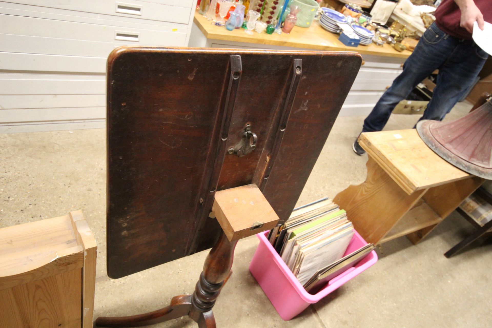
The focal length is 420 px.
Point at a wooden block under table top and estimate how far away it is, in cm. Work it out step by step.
Location: (243, 212)
Edge pixels: (213, 204), (278, 220)
Apparent span = sqrt((278 - 213)**2 + (220 - 204)**2) = 67 px
True span ~ 16.7 cm
Depth = focal length * true span / apparent span = 420 * 16.7 / 67 = 104.7 cm
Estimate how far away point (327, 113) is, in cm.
110.4
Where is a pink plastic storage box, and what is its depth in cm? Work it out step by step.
Location: (289, 284)
Edge pixels: (258, 282), (376, 260)
Apparent span = sqrt((376 - 258)**2 + (282 - 260)**2) = 120 px
True span ~ 44.4 cm
Depth = focal length * true span / apparent span = 420 * 44.4 / 120 = 155.4 cm
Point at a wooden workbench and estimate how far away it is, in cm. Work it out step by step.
Location: (314, 40)
Edge pixels: (194, 24), (395, 77)
Apparent span = sqrt((395 - 194)**2 + (77 - 24)**2) = 208 px
True span ~ 115.1 cm
Depth = focal length * true span / apparent span = 420 * 115.1 / 208 = 232.4 cm
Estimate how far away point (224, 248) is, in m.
1.184
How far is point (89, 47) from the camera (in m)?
1.771
